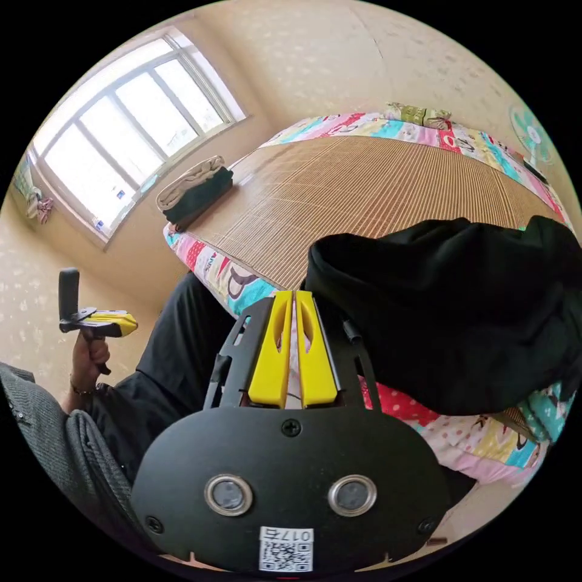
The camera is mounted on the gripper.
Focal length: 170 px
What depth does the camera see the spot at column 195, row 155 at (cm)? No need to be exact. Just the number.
108
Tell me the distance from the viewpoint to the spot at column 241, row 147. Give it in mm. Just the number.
1286
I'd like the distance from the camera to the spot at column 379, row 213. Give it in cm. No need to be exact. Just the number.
33
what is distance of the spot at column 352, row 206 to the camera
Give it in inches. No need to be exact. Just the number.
15
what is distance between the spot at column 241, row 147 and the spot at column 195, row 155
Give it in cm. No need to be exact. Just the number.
48
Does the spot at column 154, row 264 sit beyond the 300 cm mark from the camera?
nope
